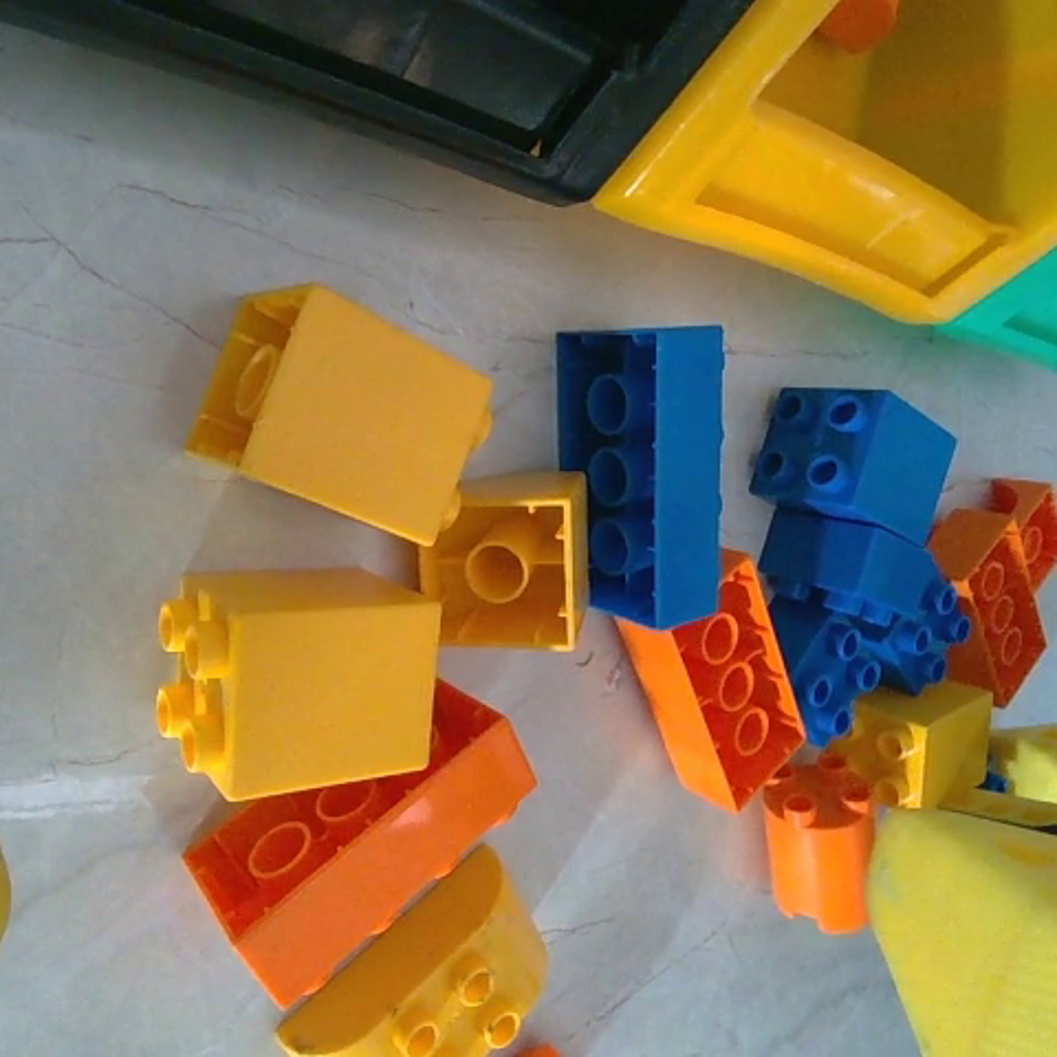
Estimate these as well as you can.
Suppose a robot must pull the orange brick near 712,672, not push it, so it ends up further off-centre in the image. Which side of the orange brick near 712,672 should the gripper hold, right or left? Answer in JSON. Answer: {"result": "right"}
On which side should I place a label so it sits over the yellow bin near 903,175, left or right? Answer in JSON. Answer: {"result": "right"}
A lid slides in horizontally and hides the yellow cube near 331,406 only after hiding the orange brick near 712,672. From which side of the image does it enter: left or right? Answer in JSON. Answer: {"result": "right"}
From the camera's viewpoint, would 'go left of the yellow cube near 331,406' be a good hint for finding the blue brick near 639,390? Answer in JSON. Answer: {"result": "no"}
